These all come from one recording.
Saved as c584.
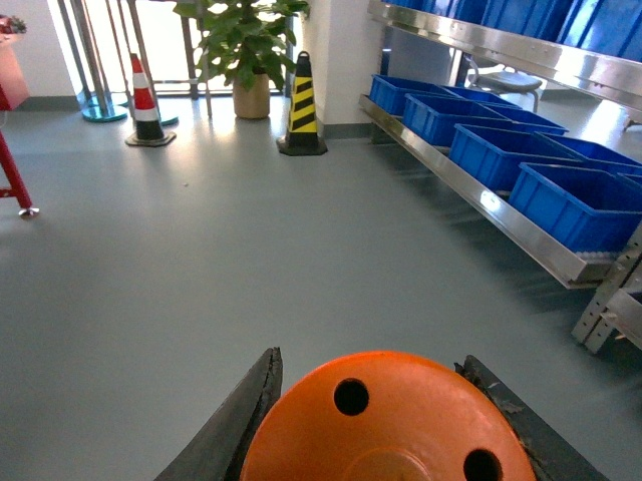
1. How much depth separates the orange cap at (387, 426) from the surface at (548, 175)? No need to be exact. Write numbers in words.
one hundred fifty-seven centimetres
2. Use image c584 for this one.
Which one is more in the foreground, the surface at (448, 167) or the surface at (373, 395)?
the surface at (373, 395)
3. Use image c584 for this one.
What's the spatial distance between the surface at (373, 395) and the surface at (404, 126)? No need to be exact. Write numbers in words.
two hundred forty-four centimetres
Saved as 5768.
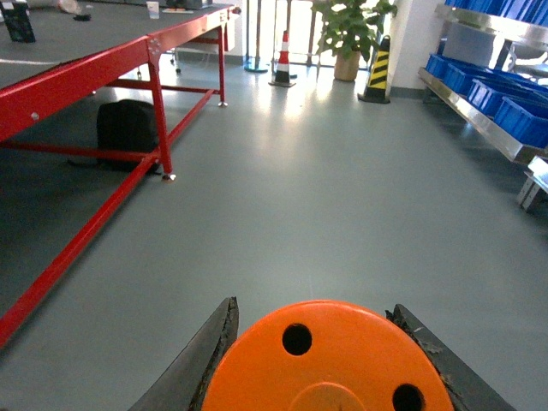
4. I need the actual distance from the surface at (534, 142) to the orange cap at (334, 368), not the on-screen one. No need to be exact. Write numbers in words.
two hundred fifty-eight centimetres
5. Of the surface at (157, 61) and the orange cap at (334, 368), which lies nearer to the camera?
the orange cap at (334, 368)
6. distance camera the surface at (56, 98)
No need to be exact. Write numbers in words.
one hundred five centimetres
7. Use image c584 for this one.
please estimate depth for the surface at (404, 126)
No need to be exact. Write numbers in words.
two hundred thirty-five centimetres
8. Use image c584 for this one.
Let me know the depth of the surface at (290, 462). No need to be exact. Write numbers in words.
six centimetres
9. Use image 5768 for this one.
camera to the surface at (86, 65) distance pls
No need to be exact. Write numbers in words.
one hundred eighteen centimetres
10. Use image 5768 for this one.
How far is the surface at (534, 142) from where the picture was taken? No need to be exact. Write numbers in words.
two hundred seven centimetres
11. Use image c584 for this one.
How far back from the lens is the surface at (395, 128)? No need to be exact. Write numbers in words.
two hundred forty-one centimetres
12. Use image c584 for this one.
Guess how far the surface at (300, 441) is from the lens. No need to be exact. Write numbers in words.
seven centimetres
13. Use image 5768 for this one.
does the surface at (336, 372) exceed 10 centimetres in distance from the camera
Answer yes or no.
no
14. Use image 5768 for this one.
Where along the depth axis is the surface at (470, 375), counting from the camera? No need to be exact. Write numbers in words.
seven centimetres
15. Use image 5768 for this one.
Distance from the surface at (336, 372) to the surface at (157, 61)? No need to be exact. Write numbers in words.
one hundred ninety-four centimetres
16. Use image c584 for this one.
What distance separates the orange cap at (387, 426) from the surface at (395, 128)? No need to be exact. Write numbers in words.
two hundred forty-nine centimetres
